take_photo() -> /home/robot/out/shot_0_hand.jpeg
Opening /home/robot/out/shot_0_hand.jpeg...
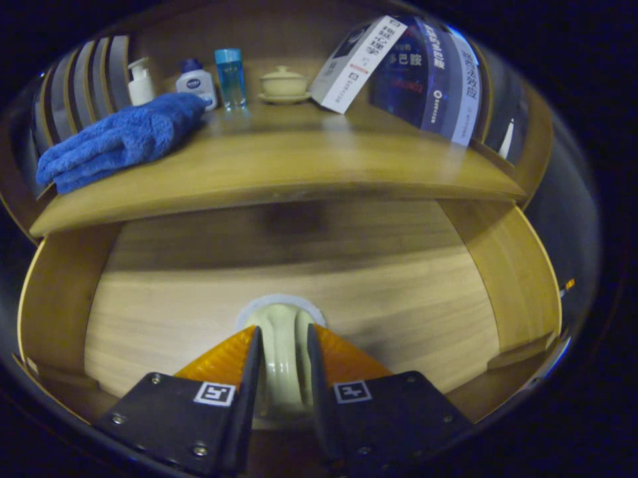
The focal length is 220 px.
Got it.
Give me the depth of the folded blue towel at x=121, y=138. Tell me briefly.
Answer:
3.7 in.
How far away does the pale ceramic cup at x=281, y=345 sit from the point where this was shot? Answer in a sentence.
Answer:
The depth is 4.6 in.
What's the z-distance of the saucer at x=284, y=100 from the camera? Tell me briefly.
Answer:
Approximately 10.0 in.
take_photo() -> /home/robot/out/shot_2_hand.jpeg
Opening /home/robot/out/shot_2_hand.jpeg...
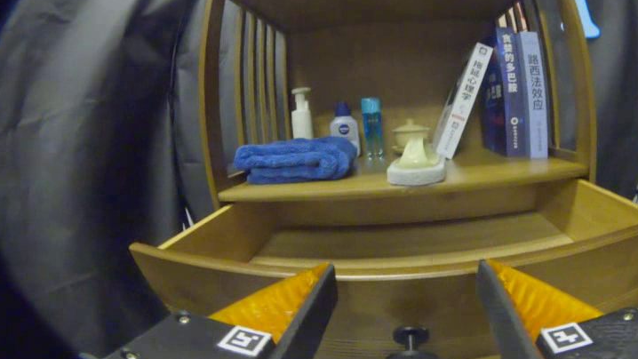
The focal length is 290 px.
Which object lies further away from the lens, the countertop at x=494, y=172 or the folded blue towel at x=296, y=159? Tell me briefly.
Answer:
the folded blue towel
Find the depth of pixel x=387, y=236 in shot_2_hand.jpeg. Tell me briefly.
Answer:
17.8 in, roughly.
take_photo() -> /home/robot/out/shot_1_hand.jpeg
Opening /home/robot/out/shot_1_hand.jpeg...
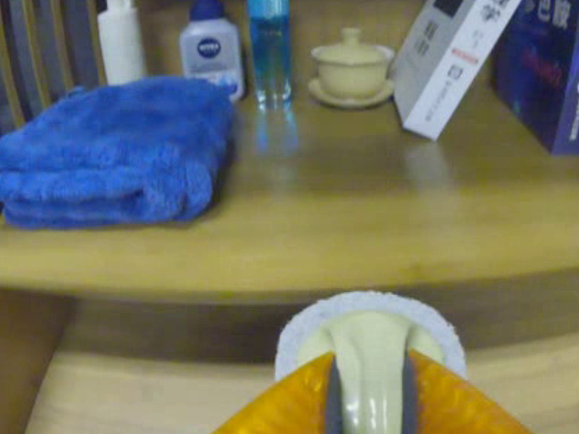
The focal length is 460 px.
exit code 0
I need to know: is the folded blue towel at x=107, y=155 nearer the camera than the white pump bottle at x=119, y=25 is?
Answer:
Yes
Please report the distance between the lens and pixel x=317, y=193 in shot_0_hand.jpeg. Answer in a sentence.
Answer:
Pixel x=317, y=193 in shot_0_hand.jpeg sits about 4.6 in away.
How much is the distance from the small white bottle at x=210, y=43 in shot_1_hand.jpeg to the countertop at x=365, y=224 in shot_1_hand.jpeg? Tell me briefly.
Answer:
11.2 in or so.
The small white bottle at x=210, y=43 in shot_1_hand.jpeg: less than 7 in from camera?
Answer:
No
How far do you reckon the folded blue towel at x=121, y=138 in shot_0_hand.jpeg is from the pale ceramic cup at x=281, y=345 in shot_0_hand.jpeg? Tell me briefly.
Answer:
About 8.1 in apart.
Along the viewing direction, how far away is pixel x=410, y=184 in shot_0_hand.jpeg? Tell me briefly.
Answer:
Somewhere near 4.9 in.
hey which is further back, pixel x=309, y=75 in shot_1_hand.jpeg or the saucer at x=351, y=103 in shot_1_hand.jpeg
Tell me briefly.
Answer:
Pixel x=309, y=75 in shot_1_hand.jpeg, I'd say.
